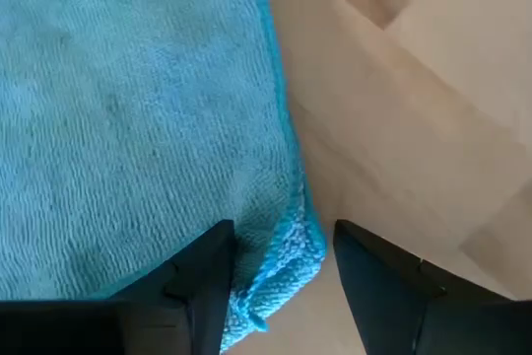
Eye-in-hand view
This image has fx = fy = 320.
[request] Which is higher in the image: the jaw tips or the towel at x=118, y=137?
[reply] The towel at x=118, y=137.
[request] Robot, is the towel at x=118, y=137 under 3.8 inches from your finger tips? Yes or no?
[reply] Yes.
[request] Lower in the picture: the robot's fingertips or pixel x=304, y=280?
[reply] Pixel x=304, y=280.
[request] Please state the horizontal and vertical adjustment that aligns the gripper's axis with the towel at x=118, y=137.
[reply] 2.5 inches left; 1.2 inches up.
